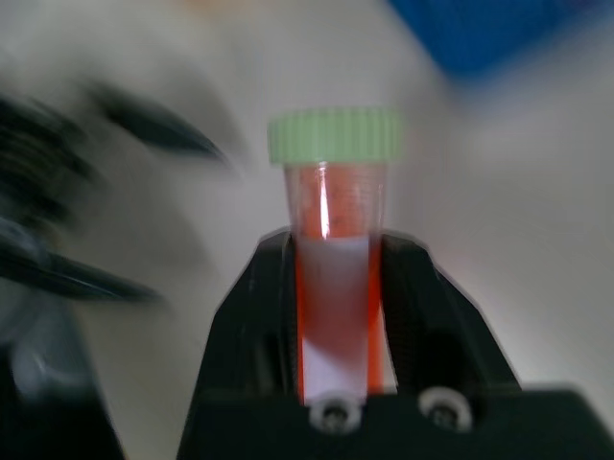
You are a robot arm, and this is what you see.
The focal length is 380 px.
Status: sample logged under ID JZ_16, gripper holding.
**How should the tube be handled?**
Grip it gently around the body and keep it upright with the cap on.

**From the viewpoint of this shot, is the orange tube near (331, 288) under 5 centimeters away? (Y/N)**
N

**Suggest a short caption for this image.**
Capped tube in a robotic grasp

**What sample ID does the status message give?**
JZ_16

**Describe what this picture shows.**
A black gripper holds a clear, capped tube with orange contents and a white label over a pale surface, with a blurry blue object and dark shapes in the background.

